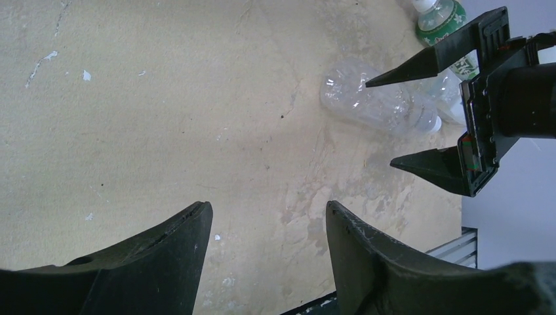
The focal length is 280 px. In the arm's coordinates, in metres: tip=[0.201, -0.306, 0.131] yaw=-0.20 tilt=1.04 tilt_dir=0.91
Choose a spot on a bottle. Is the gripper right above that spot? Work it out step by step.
Bottle: pixel (393, 109)
Where the gripper would land: (189, 192)
Offset right in the image ≈ 0.274 m
Offset up in the image ≈ 0.103 m
Image right, in the arm's axes = (cos(yaw), sin(yaw)) = (cos(-0.20), sin(-0.20)) = (0.980, -0.199)
Image up, in the arm's axes = (-sin(yaw), cos(yaw)) = (0.199, 0.980)
Move = offset right × image right + offset up × image up = 0.274 × (0.980, -0.199) + 0.103 × (0.199, 0.980) = (0.289, 0.046) m
Goal = tip + move = (0.201, -0.306) + (0.289, 0.046) = (0.490, -0.260) m
Distance to move = √(0.289² + 0.046²) = 0.293 m
Lined up (within 0.02 m)? 0.293 ≥ 0.02, so no
